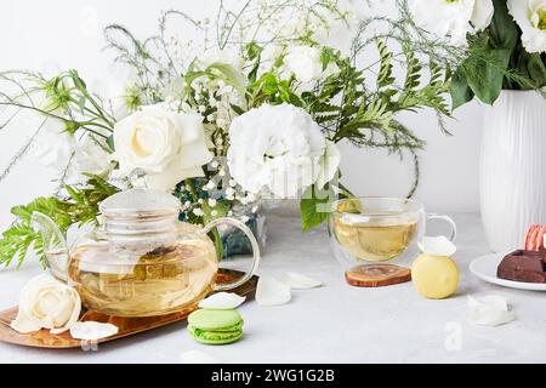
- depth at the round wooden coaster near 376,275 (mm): 1352
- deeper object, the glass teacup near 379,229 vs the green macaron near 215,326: glass teacup
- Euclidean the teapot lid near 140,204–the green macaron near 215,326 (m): 0.142
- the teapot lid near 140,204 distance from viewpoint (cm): 123.7
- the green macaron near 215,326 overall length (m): 0.045
